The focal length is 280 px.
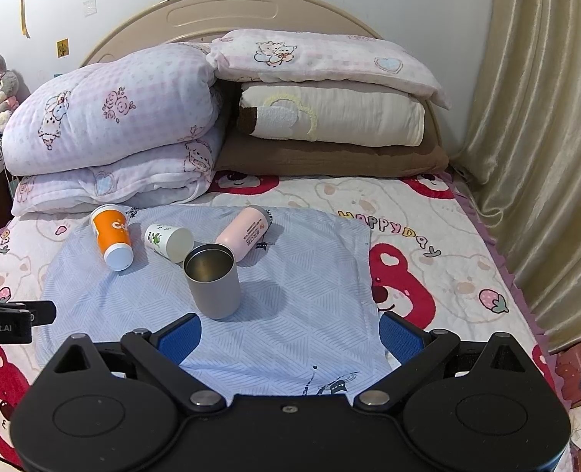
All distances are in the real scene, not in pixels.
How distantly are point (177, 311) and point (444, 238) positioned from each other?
23.86 inches

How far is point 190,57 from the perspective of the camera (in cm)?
50.9

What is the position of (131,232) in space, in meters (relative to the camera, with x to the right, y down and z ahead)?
(-0.355, -0.012, 0.571)

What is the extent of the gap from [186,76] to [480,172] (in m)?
1.18

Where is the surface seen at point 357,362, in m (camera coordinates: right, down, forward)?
(0.100, 0.186, 0.388)

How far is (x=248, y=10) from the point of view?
2.525ft

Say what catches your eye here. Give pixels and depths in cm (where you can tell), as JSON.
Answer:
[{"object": "orange paper cup", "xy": [111, 235], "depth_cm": 47.6}, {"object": "grey metal cup", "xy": [213, 282]}, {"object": "curtain", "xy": [527, 138]}, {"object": "small white paper cup", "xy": [168, 242], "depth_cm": 47.6}, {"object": "pink bottle", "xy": [245, 232], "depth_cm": 50.9}, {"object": "light blue cloth", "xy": [289, 291], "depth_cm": 48.2}]

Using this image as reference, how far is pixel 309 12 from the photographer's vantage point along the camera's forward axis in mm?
784

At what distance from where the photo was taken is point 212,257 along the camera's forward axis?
410mm

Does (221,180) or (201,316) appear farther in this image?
(221,180)

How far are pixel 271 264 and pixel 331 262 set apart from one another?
11.2 centimetres

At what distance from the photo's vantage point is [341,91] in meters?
0.64

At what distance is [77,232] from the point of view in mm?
570

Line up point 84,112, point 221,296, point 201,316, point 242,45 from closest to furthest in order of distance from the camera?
point 221,296, point 201,316, point 84,112, point 242,45

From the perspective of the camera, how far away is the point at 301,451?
4.0 centimetres

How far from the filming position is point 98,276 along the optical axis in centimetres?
47.4

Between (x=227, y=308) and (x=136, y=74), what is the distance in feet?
1.73

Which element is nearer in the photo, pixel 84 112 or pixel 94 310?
pixel 94 310
